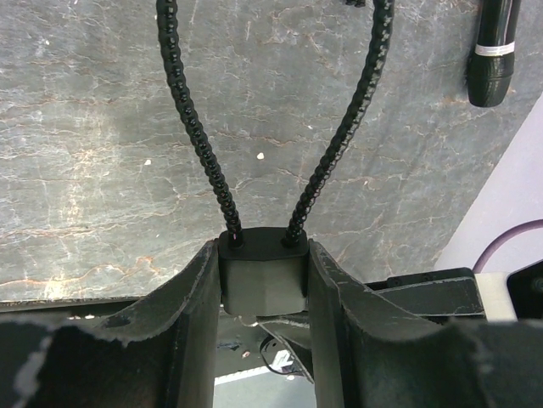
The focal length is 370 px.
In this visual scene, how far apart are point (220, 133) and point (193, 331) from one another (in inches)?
8.89

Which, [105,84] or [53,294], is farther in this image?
[53,294]

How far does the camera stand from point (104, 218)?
270 mm

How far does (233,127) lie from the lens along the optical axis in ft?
0.96

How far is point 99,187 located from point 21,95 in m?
0.07

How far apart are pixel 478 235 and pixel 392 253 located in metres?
0.21

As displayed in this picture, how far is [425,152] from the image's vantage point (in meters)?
0.46

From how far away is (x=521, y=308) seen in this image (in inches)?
8.20

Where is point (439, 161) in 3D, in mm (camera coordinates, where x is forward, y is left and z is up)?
(494, -227, 58)

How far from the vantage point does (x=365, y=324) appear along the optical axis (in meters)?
0.07

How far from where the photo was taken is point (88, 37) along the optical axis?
21.1 centimetres

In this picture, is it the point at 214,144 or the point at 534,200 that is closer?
the point at 214,144

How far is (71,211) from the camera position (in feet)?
0.83

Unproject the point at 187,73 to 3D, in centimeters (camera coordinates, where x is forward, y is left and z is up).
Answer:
(25.2, 5.8, 9.0)

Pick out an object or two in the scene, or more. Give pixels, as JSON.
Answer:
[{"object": "cable lock", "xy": [264, 280]}]

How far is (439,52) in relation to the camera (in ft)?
1.26

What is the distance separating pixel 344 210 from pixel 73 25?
1.041ft

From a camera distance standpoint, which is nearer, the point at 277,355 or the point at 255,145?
the point at 255,145
